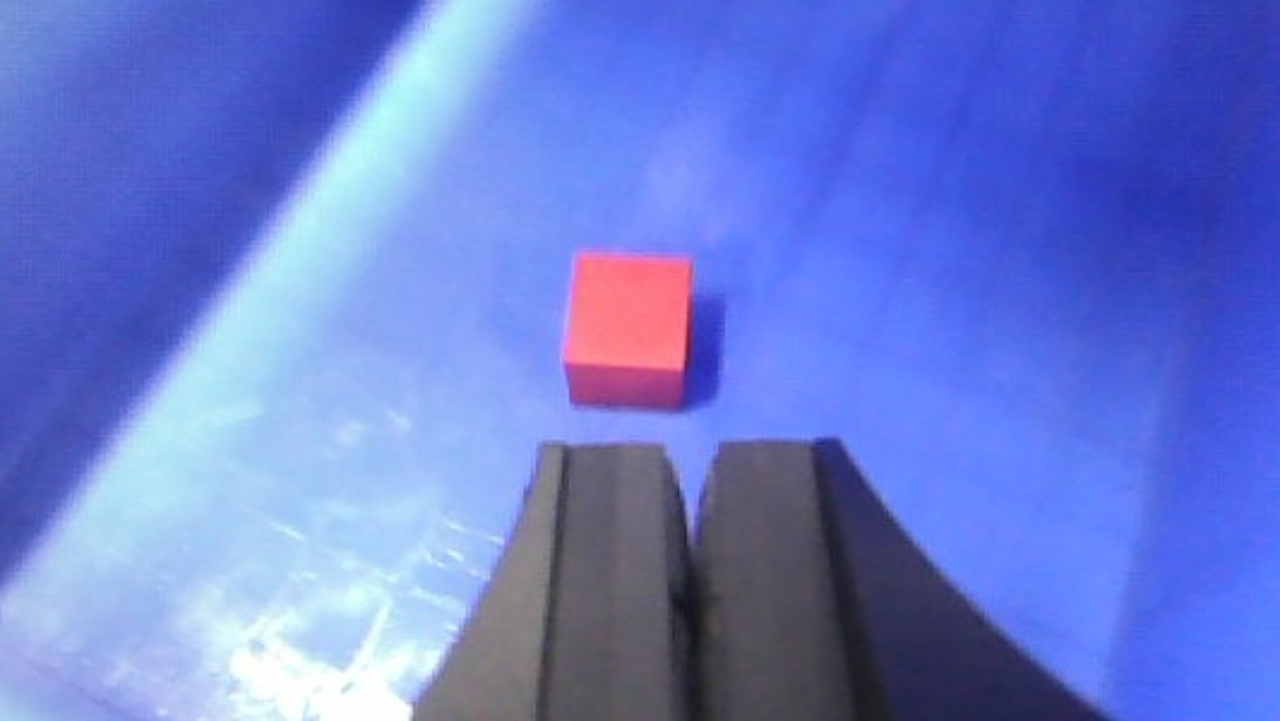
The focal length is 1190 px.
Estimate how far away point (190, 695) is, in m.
0.32
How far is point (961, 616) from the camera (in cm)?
8.5
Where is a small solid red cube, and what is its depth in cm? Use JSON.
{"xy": [630, 330], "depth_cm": 34.8}
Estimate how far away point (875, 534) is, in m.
0.10
